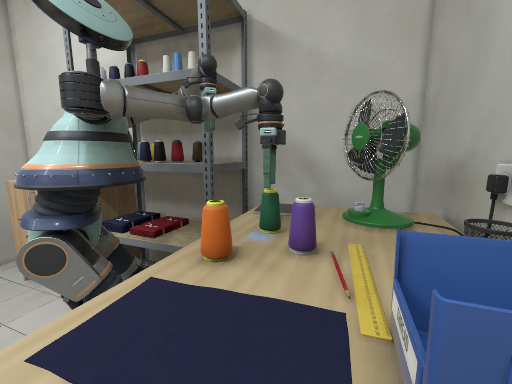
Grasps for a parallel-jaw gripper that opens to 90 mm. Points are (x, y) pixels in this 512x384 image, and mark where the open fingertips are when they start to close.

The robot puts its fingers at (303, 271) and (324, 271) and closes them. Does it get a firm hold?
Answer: No

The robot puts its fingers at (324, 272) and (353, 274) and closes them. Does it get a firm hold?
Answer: Yes

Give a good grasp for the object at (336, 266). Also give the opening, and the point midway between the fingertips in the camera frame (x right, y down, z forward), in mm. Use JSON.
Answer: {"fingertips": [[330, 271], [346, 272]], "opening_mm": 28, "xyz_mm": [150, 145, 439]}

